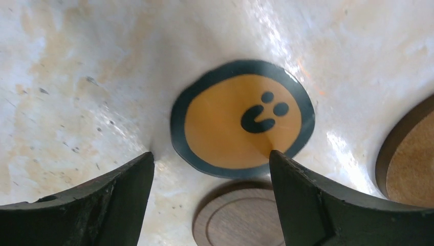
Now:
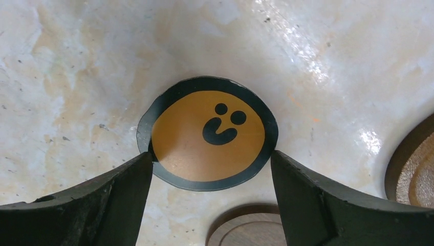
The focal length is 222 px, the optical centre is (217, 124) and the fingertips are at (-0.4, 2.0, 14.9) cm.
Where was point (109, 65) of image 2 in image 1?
[107, 6]
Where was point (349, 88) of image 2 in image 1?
[358, 62]
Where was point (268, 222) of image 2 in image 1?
[261, 198]
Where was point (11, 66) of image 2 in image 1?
out of view
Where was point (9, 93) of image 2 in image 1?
out of view
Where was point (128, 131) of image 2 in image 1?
[121, 88]
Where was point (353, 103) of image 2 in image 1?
[360, 78]
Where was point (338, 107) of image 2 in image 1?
[345, 81]
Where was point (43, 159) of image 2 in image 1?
[12, 114]
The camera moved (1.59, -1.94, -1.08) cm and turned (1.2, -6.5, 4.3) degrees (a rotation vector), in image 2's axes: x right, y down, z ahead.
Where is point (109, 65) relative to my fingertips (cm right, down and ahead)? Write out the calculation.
In image 1: (107, 6)
Lens distortion: small
Corrected for the turn = (107, 6) rotated by (-1.2, 6.5, -4.3) degrees = (130, 25)
Shift in y = 25 - 65 = -40 px
Pixels from centre = 25 - 124 = -99 px
Depth = (focal length * move down - pixels from centre * move ahead) / shift = (222 * (-1.94) - (-99) * (-1.08)) / (-40) = (-430.68 - 106.92) / (-40) = -537.6 / (-40) = 13.4 cm
Right of the camera = (x - centre x) * depth / focal length = (109 - 217) * 13.4 / 222 = -6.5 cm
Down from the camera = (y - centre y) * depth / focal length = (65 - 124) * 13.4 / 222 = -3.6 cm
Offset = (right, down, depth) - fingertips = (-6.5, -3.6, 13.4) - (-0.4, 2.0, 14.9) = (-6.1, -5.6, -1.5) cm
Would closing now pinch that exact spot? no
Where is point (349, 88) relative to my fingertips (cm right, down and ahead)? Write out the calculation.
In image 1: (358, 62)
Lens distortion: small
Corrected for the turn = (358, 62) rotated by (-1.2, 6.5, -4.3) degrees = (390, 50)
Shift in x = 390 - 349 = 41 px
Pixels from centre = 390 - 217 = 173 px
Depth = (focal length * move right - pixels from centre * move ahead) / shift = (222 * 1.59 - 173 * (-1.08)) / 41 = (352.98 - (-186.84)) / 41 = 539.82 / 41 = 13.2 cm
Right of the camera = (x - centre x) * depth / focal length = (349 - 217) * 13.2 / 222 = 7.8 cm
Down from the camera = (y - centre y) * depth / focal length = (88 - 124) * 13.2 / 222 = -2.1 cm
Offset = (right, down, depth) - fingertips = (7.8, -2.1, 13.2) - (-0.4, 2.0, 14.9) = (8.2, -4.1, -1.7) cm
Would closing now pinch that exact spot? no
